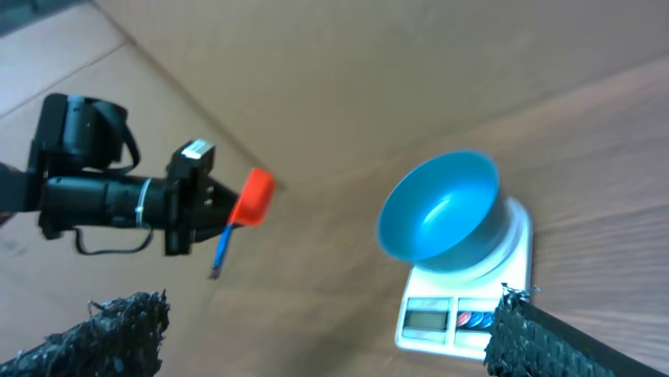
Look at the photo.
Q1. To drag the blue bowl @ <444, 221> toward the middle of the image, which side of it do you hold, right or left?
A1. Left.

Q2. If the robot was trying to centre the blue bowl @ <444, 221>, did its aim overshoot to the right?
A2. No.

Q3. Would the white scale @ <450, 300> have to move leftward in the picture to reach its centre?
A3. Yes.

